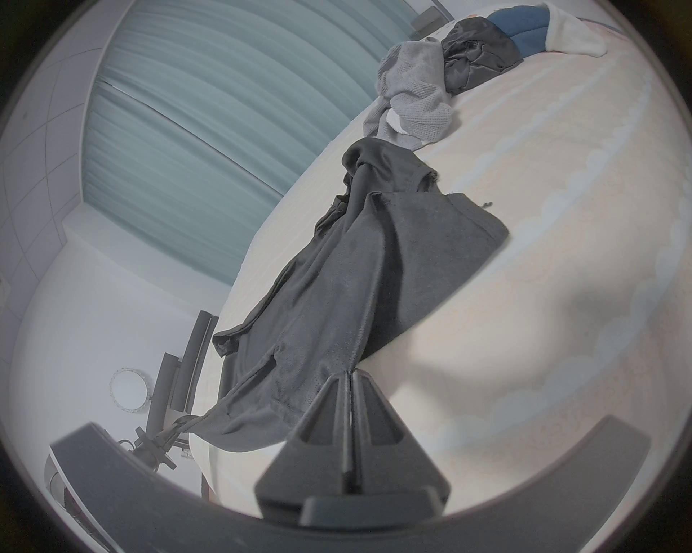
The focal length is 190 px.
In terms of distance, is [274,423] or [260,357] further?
[260,357]

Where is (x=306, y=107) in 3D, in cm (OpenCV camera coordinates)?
(-25.9, -112.6, 96.5)

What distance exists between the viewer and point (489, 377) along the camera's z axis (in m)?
0.069

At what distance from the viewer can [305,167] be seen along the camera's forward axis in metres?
1.284

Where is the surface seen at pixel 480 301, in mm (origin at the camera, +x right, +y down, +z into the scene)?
(75, 14, 89)

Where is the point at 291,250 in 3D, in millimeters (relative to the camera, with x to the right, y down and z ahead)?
(-115, -56, 386)

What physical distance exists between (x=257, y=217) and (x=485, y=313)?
1.826m

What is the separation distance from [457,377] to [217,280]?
2.794 m

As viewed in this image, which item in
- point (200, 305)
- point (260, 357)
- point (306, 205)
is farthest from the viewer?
point (200, 305)

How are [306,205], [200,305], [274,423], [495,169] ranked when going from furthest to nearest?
[200,305] > [306,205] > [274,423] > [495,169]

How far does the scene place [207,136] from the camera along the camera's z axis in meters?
0.989

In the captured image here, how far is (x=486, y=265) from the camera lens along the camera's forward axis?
94mm

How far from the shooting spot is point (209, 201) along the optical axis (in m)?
1.400

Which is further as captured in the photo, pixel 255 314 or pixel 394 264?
pixel 255 314

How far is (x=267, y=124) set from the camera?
1019 millimetres

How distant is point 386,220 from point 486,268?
8.4cm

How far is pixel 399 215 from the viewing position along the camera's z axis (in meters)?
0.144

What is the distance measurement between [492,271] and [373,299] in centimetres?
7.5

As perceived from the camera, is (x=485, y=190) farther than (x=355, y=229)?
No

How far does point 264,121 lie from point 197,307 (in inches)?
84.01

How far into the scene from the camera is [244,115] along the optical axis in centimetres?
94.3

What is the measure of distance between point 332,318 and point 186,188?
6.521 ft

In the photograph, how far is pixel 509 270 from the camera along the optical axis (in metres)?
0.082
